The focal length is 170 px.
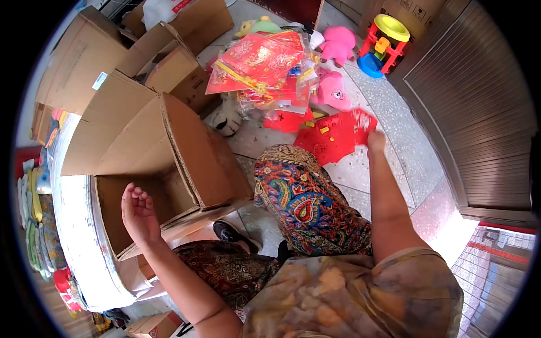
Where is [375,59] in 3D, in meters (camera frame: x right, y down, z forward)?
(0.516, -0.620, 0.666)

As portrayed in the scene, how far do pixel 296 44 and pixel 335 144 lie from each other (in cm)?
40.9

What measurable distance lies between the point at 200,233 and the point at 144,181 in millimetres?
446

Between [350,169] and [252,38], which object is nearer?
[252,38]

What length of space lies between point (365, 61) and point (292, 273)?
3.250 feet

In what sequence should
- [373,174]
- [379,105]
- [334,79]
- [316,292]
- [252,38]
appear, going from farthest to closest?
[379,105] → [334,79] → [252,38] → [373,174] → [316,292]

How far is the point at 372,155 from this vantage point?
391 millimetres

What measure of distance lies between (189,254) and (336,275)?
30.1 centimetres

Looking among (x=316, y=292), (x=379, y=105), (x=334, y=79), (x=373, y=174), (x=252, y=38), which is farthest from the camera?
(x=379, y=105)

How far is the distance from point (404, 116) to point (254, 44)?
2.551 feet

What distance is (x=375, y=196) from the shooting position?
340mm

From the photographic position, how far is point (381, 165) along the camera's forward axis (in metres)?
0.361

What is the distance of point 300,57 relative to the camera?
1.338ft

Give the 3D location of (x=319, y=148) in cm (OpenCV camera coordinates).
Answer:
(15.8, -11.1, 67.9)

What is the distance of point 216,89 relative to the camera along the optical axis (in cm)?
48.7

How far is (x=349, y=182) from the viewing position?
2.262 feet

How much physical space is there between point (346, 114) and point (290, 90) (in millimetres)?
285

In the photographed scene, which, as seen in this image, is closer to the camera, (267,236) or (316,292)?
(316,292)

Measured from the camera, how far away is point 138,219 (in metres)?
0.223

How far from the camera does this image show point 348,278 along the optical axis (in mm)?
204

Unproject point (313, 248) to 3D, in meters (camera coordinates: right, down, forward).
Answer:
(0.064, 0.138, 0.302)

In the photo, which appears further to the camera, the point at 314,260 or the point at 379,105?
the point at 379,105

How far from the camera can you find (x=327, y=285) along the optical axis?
20.5cm
